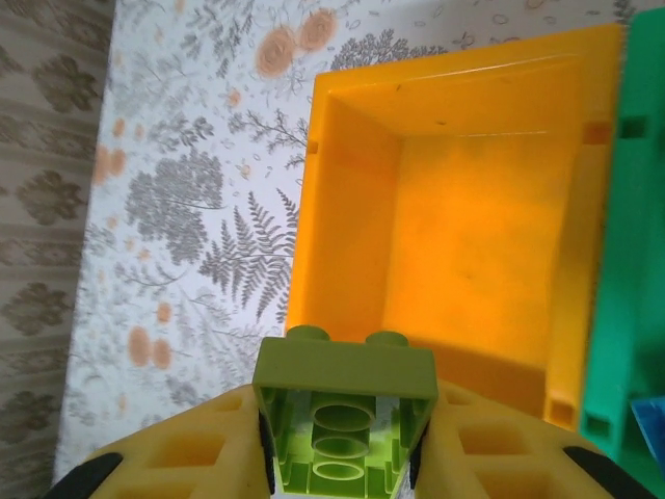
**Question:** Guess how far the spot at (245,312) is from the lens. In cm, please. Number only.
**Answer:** 32.0

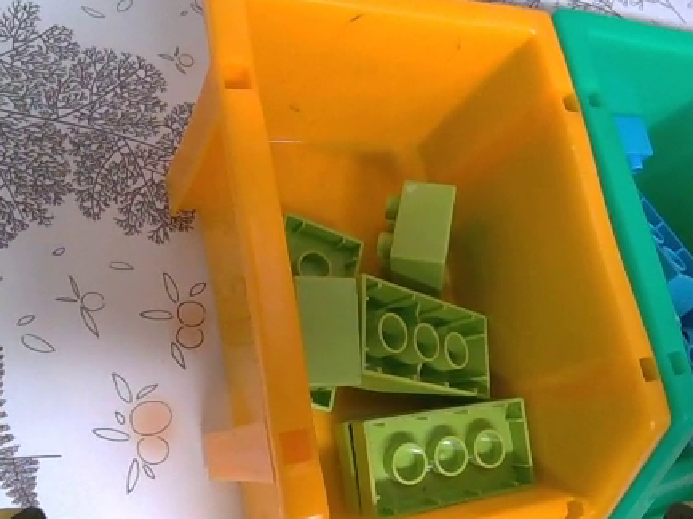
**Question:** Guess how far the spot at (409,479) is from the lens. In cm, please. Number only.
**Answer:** 19.3

